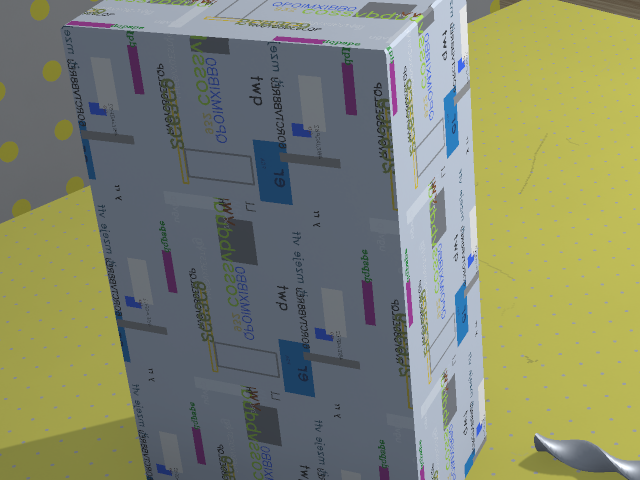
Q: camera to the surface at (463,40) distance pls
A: ~15.7 in
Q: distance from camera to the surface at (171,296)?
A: ~16.5 in
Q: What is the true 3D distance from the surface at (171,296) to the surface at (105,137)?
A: ~2.1 in
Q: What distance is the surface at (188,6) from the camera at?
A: ~15.4 in
